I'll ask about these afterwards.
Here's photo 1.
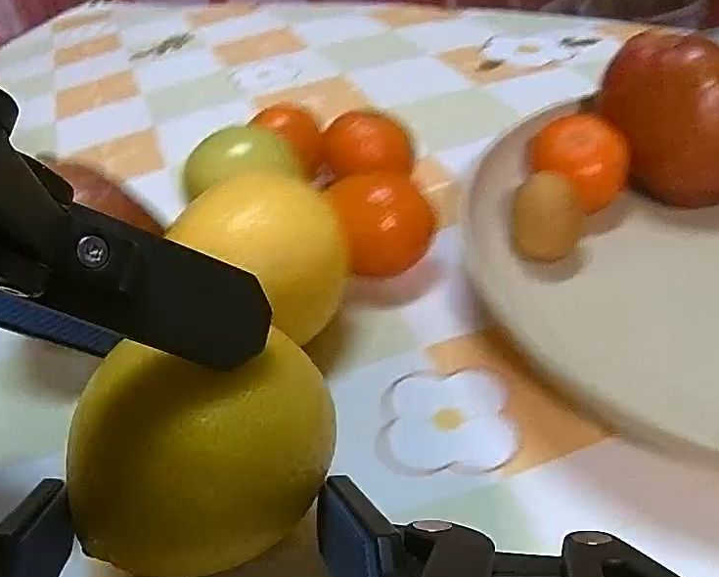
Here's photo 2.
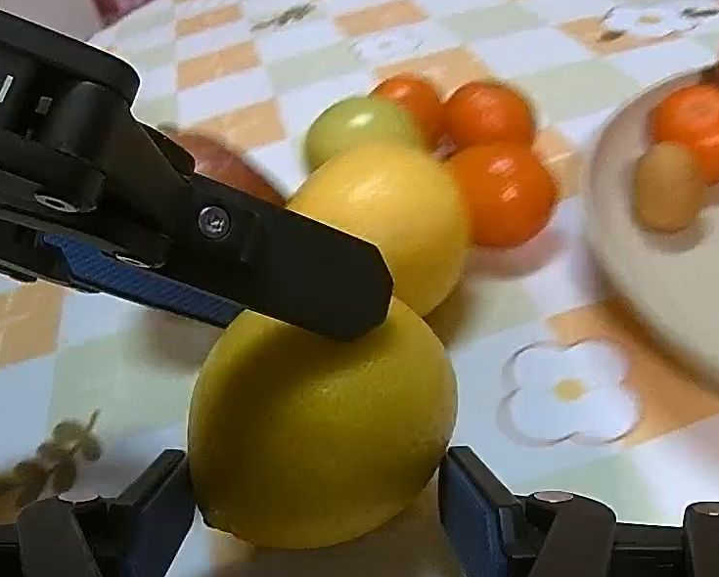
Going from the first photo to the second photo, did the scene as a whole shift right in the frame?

yes

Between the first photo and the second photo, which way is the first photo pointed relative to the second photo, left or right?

right

